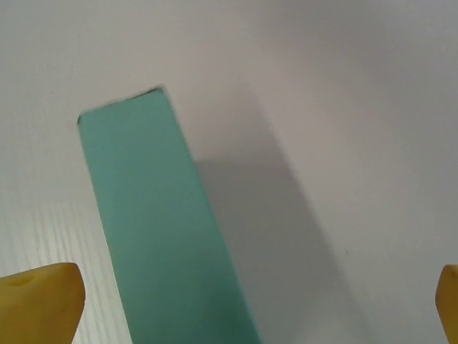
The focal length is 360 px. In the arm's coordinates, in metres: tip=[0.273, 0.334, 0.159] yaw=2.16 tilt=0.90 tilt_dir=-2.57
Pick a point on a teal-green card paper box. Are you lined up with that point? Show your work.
Teal-green card paper box: at (185, 308)
Spot straight below the gripper: (261, 298)
Offset right in the picture ≈ -0.028 m
Offset up in the picture ≈ -0.006 m
Picture right, in the arm's axes = (cos(yaw), sin(yaw)) = (cos(2.16), sin(2.16)) = (-0.556, 0.831)
Picture up, in the arm's axes = (-sin(yaw), cos(yaw)) = (-0.831, -0.556)
Move = offset right * picture right + offset up * picture up = -0.028 * (-0.556, 0.831) + (-0.006) * (-0.831, -0.556) = (0.021, -0.020) m
Goal = tip + move = (0.273, 0.334) + (0.021, -0.020) = (0.294, 0.314) m
Length of the move = sqrt(0.021^2 + (-0.020)^2) = 0.029 m
Lined up (within 0.02 m)? 0.029 >= 0.02, so no
